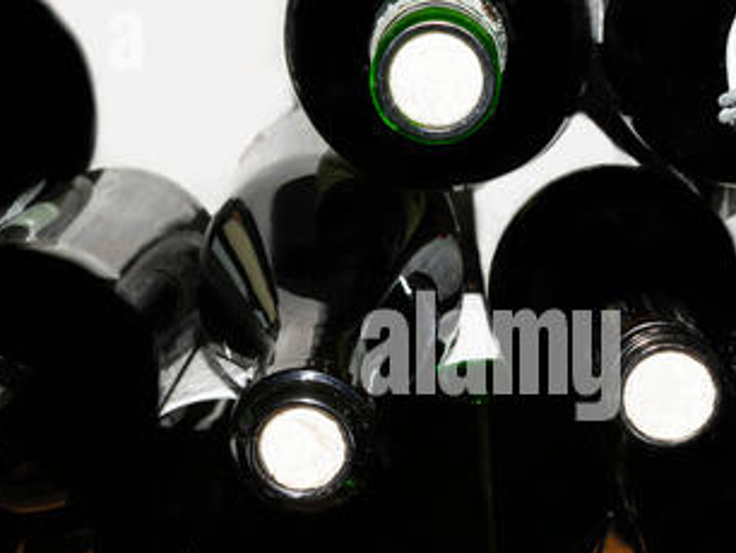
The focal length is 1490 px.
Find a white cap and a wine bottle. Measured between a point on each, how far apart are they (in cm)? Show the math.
White cap: pixel (438, 80), depth ≈ 36.2 cm
Wine bottle: pixel (491, 534), depth ≈ 47.1 cm
Gap across the image ≈ 12.2 cm
Depth gap = 47.1 - 36.2 = 10.9 cm
Distance = sqrt(gap across the image^2 + depth gap^2) = sqrt(12.2^2 + 10.9^2) = 16.4 cm
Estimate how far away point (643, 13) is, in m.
0.43
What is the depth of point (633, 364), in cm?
37.1
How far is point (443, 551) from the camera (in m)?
0.47
